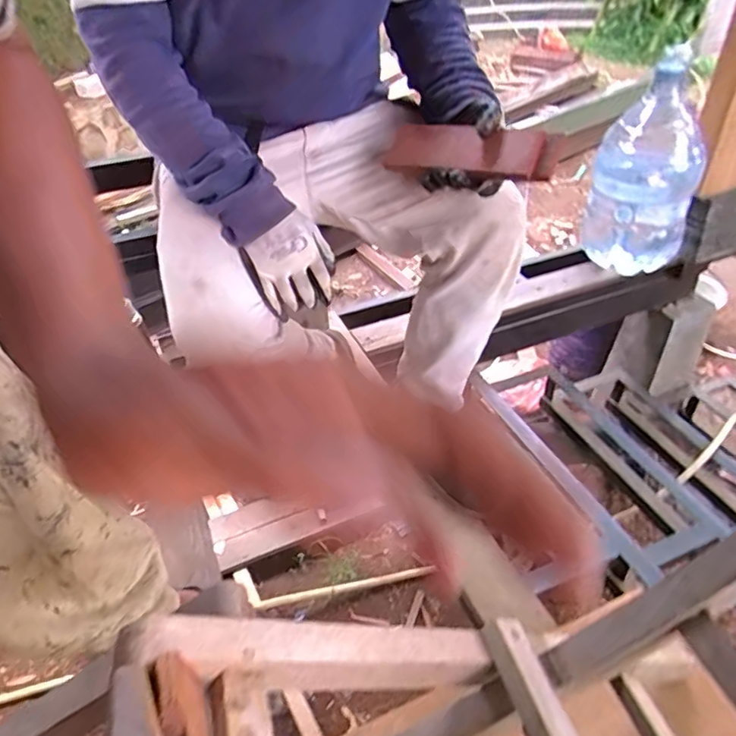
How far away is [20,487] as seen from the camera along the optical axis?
1.596 ft

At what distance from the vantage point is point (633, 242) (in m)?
1.433

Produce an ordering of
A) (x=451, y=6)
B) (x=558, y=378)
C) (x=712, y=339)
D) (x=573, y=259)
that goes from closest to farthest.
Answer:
(x=451, y=6) < (x=573, y=259) < (x=558, y=378) < (x=712, y=339)

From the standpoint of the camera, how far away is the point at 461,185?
67.7 centimetres

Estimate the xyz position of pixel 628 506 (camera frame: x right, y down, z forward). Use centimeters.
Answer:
(74.8, 39.8, 160.6)

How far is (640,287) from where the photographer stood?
5.544 feet

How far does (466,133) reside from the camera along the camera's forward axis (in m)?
0.674

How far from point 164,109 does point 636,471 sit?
141.3 cm

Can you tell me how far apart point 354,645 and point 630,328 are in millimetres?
1606

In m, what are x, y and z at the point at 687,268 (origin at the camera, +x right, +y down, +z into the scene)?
(0.933, -0.292, 1.635)

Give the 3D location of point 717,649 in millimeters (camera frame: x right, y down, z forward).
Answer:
(272, 219, 436)

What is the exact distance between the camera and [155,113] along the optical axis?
0.679 metres

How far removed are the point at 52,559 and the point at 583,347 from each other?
5.434ft

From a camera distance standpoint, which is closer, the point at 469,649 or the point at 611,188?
the point at 469,649

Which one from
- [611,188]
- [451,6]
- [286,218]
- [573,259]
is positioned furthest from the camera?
[573,259]

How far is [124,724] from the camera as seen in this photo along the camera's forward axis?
11.55 inches

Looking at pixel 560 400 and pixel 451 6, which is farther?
pixel 560 400

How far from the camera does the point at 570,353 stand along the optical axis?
186.6cm

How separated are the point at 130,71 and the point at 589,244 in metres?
1.252

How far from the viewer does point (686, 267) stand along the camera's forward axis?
1.637 meters

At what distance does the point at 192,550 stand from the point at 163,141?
23.20 inches

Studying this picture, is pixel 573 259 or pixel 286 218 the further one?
pixel 573 259

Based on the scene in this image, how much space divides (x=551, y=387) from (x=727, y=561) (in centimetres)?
144.8
